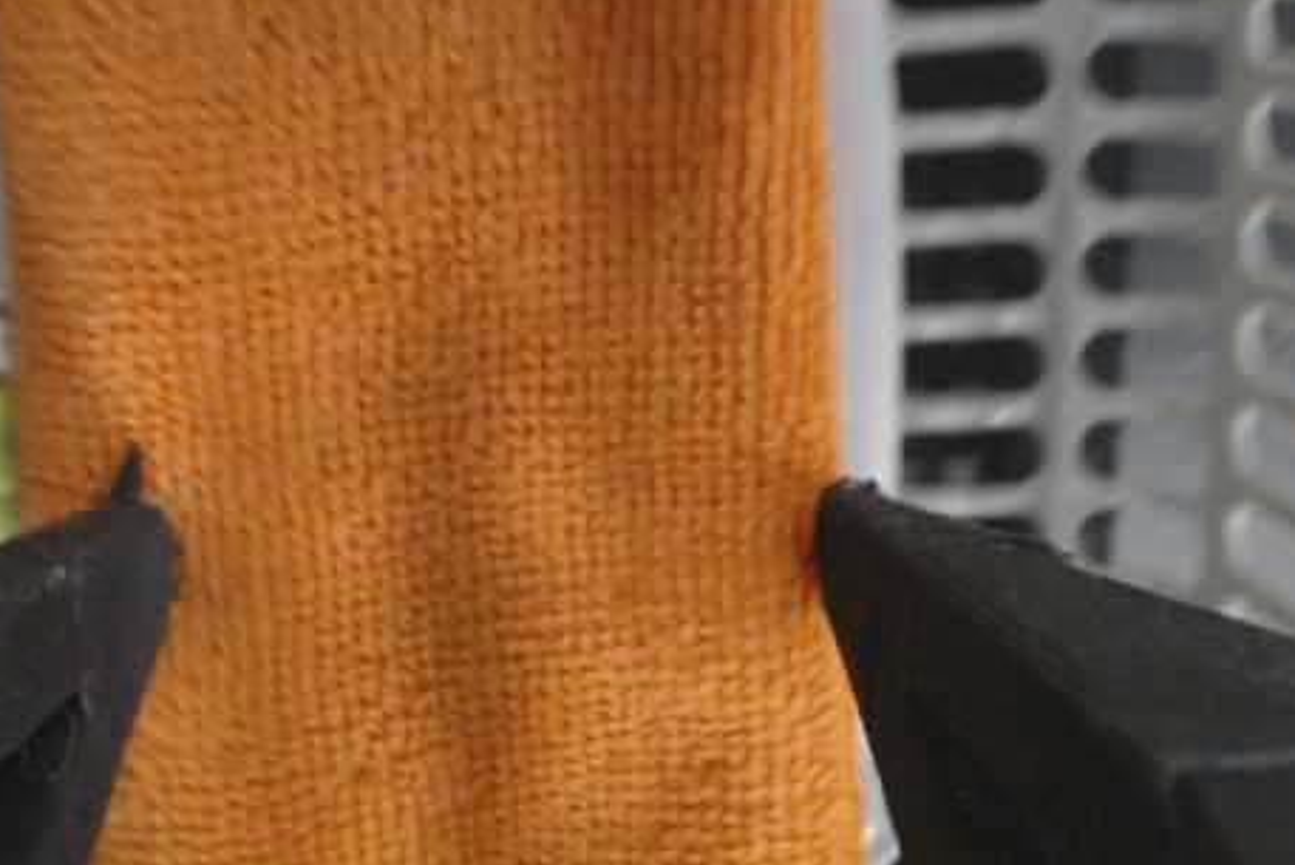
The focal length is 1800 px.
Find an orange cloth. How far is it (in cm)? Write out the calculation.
Position in the image: (426, 412)
Endpoints: (20, 441), (833, 416)
Apparent size = sqrt((833 - 20)^2 + (441 - 416)^2) = 813 px
Real size: about 7.4 cm
Distance = focal length * real size / apparent size = 1800 * 7.4 / 813 = 16.4 cm
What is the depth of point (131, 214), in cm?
15.9
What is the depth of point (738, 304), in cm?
16.0
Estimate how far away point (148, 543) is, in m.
0.155
